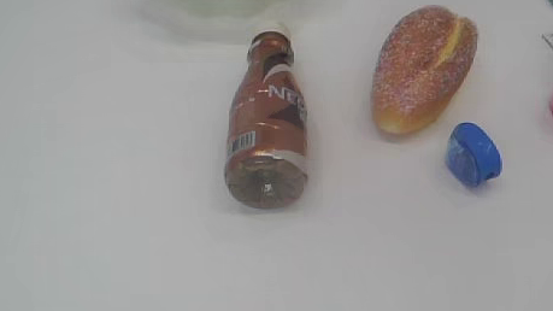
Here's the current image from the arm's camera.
Which way should the wrist shift in the image, left or right, to go from hovering above the blue sharpener to hovering above the bottle located at (x=266, y=176)?
Answer:
Left
Suppose a robot drags the blue sharpener a little to the right. Relative to the image, is that away from the centre or toward the centre?
Answer:
Away from the centre
